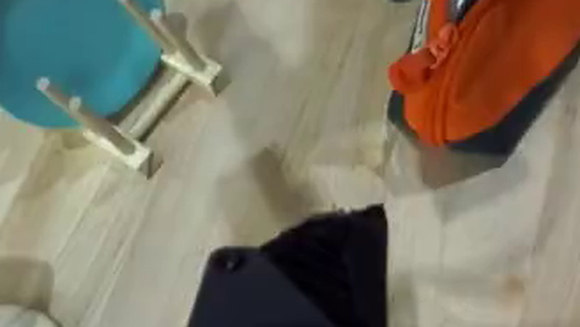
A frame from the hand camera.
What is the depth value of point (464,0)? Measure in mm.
291 millimeters from the camera.
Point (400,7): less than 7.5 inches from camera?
nope
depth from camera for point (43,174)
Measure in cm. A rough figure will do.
It's 44 centimeters away.
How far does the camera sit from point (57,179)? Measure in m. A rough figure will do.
Its depth is about 0.43 meters.
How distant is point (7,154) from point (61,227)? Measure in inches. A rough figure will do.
Roughly 3 inches.
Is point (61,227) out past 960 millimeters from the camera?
nope
